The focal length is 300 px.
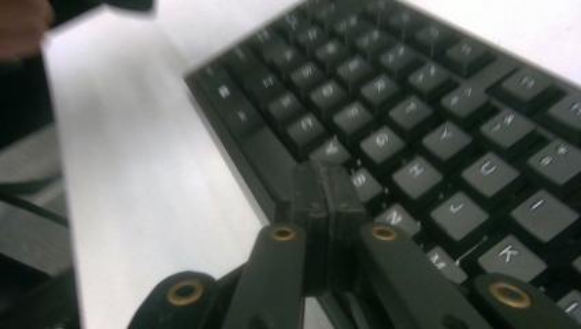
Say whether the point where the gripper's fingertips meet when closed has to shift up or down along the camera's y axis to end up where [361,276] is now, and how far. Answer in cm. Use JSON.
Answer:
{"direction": "down", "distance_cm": 2.0}

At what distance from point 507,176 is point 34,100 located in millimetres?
1333

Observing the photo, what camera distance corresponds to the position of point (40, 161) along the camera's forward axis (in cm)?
119.4

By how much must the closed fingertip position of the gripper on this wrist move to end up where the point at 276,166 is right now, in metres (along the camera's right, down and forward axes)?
(-0.015, -0.006, 0.018)

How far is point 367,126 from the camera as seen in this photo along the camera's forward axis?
12.7 cm

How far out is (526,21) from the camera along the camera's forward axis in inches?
6.48

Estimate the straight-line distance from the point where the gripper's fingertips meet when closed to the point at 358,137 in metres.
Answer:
0.03

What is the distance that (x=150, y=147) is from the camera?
0.592 feet

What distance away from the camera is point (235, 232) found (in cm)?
13.8

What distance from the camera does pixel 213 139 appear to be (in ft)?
0.56

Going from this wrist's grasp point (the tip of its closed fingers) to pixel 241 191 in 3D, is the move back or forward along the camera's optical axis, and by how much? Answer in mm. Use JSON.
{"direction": "forward", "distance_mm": 37}

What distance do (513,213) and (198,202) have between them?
13.1 centimetres

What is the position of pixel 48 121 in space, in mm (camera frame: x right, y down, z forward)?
(-882, -158, 1080)

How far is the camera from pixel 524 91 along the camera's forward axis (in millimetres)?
115

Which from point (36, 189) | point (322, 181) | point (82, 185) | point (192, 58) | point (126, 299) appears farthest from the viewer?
point (36, 189)

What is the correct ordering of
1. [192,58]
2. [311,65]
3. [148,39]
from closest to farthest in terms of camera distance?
[311,65]
[192,58]
[148,39]

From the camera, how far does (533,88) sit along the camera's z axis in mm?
115

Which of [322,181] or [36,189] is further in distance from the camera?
[36,189]

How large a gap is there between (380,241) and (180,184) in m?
0.12

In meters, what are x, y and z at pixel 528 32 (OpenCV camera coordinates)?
(0.129, -0.072, 0.160)

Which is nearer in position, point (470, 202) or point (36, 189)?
point (470, 202)

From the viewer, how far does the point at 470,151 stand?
0.11 m

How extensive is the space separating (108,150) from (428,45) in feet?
0.63

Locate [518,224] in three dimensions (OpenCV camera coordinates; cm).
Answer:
(7.2, 1.9, 9.3)

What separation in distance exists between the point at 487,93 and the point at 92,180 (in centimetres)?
21.1

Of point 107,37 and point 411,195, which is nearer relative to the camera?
point 411,195

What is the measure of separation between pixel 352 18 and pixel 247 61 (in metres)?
0.06
